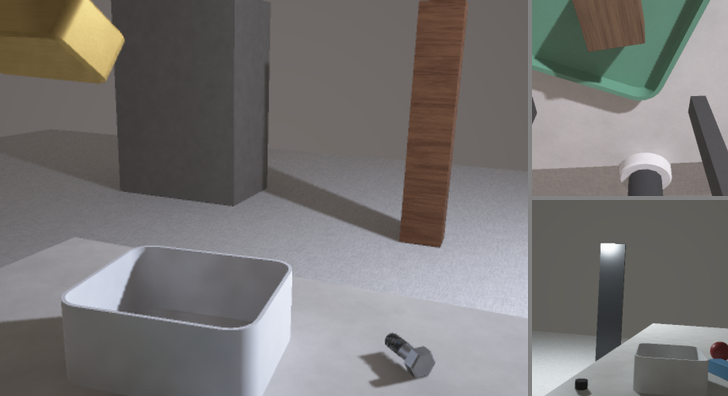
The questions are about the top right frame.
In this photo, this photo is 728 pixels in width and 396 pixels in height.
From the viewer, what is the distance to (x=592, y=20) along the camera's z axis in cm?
22.9

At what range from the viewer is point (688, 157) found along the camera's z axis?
0.432 meters

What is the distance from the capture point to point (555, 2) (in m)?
0.276

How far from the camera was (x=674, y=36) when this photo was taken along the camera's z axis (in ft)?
0.971

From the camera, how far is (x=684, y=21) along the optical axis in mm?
284

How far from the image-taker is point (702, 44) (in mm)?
304
